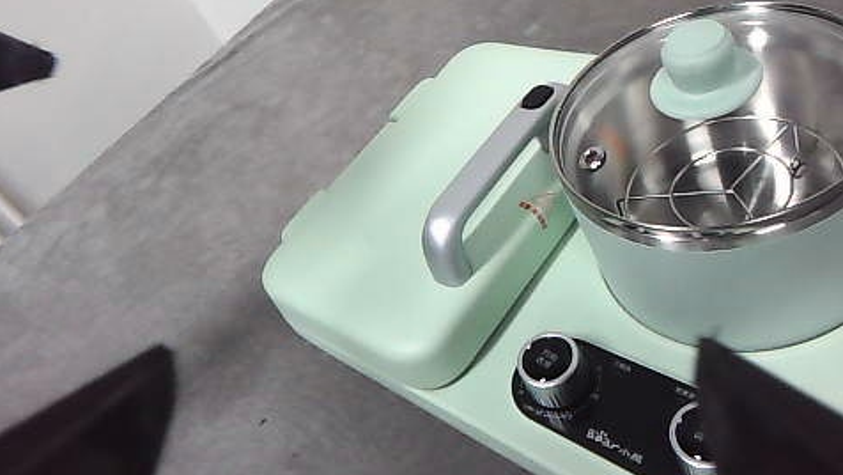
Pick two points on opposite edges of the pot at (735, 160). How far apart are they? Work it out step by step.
Physical size ~ 17.1 cm
Opposite edges: (674, 337), (754, 3)
Size in the image = sqrt((754 - 674)**2 + (337 - 3)**2) = 343 px
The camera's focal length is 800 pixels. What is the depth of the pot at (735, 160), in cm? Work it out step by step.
Depth = focal length * physical size / size in the image = 800 * 17.1 / 343 = 39.9 cm
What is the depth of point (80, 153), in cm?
151.6
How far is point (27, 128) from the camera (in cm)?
143.5
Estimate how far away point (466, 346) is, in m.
0.435
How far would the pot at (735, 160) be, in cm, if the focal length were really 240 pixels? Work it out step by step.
Depth = focal length * physical size / size in the image = 240 * 17.1 / 343 = 12.0 cm
